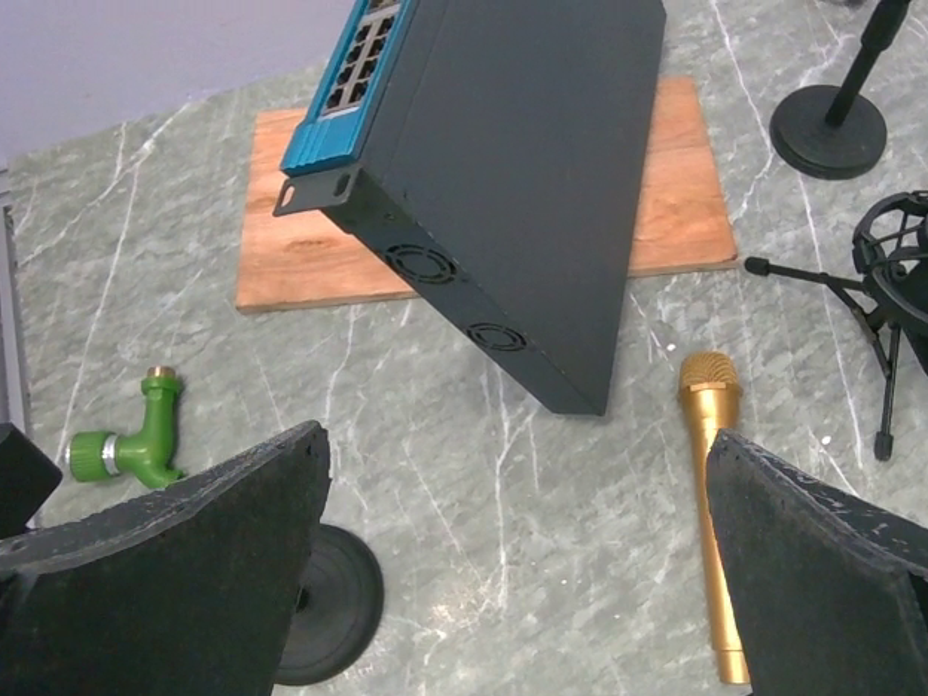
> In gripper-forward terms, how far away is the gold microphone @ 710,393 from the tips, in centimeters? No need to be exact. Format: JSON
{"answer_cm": 20}
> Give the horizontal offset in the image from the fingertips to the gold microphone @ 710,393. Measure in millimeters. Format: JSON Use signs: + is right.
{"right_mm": 127}
